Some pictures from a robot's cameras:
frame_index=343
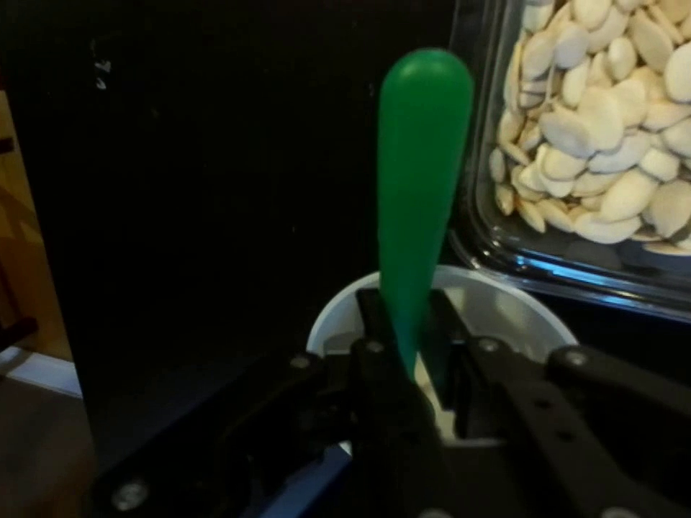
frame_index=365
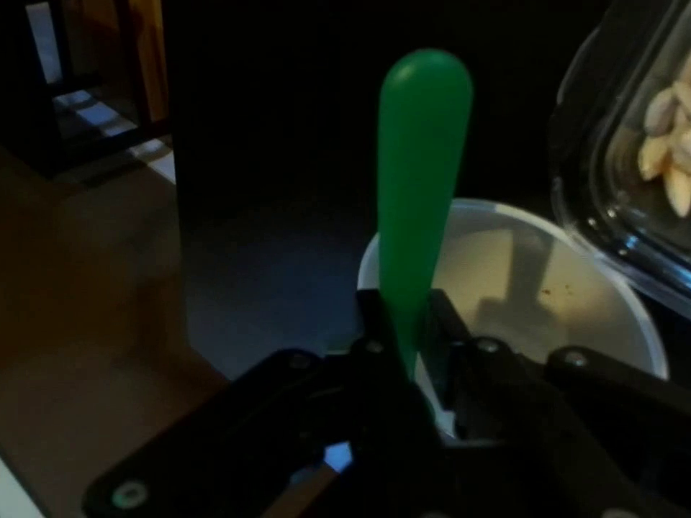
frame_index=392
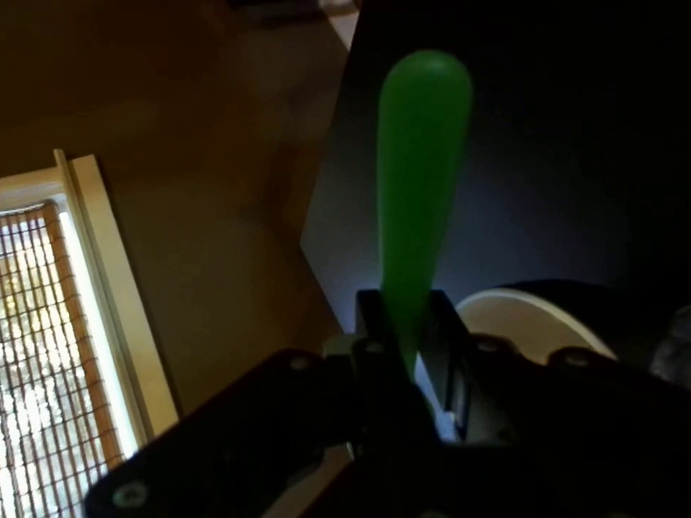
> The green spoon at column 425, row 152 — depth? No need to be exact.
0.12 m
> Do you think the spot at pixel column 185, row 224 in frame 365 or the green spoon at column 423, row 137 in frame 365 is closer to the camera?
The green spoon at column 423, row 137 in frame 365
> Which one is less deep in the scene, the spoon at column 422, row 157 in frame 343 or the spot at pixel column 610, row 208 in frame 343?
The spoon at column 422, row 157 in frame 343
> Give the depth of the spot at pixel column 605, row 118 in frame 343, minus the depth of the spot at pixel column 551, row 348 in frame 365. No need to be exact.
-0.06 m
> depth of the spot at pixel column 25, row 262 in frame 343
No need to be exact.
1.55 m
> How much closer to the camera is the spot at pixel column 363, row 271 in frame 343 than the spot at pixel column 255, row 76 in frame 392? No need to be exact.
1.12 m
